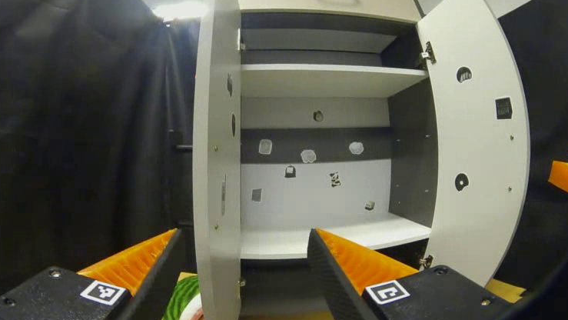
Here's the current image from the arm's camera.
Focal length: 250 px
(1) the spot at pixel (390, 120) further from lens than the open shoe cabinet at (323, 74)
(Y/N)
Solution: Y.
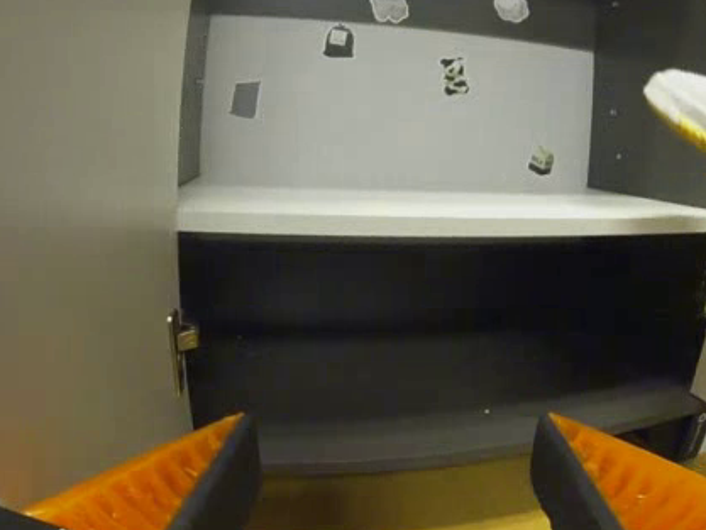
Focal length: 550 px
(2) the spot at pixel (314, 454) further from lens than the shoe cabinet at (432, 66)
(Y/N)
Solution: N.
